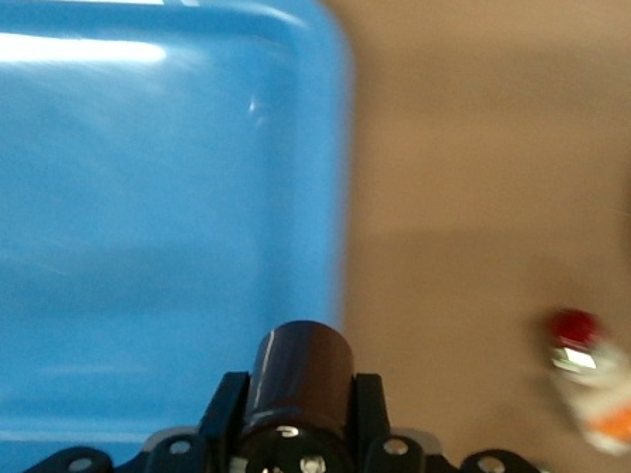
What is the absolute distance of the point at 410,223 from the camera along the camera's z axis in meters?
0.275

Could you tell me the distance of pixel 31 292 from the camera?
283 mm

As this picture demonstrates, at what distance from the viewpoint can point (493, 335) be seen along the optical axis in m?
0.296

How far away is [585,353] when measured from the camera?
0.902 feet

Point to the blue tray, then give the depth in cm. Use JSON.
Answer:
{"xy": [91, 226], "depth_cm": 27.2}

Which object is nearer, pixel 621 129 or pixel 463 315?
pixel 621 129

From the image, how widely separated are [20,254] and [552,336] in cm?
27.8

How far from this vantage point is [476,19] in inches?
9.60

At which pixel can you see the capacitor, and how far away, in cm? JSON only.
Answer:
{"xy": [299, 367], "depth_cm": 14.1}

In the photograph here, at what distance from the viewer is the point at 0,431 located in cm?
30.7

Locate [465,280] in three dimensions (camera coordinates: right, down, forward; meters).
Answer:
(0.079, 0.023, 0.286)

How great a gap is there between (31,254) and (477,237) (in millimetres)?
225

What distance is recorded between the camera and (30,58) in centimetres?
24.6

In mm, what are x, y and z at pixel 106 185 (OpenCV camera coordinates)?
(-100, -25, 266)

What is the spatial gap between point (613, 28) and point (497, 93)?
0.198 ft

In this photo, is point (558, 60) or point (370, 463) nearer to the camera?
point (370, 463)

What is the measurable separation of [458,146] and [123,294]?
0.603 ft

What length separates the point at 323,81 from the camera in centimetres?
22.4

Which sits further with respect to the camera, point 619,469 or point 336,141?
point 619,469
